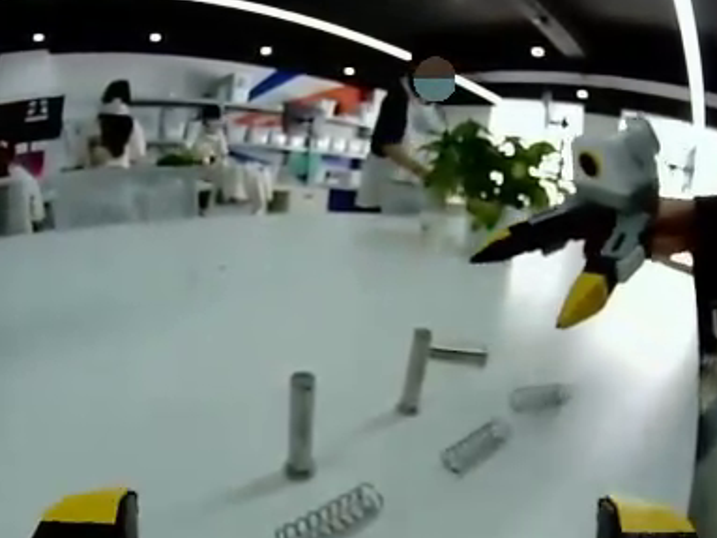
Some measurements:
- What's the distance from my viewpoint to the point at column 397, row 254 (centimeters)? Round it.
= 82
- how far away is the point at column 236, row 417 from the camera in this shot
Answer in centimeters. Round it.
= 23
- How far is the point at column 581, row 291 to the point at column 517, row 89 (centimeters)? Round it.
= 543
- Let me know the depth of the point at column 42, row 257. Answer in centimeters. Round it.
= 54
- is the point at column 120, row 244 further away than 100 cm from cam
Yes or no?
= no
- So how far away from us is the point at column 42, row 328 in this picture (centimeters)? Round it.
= 30
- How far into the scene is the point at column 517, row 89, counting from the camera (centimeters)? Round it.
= 466
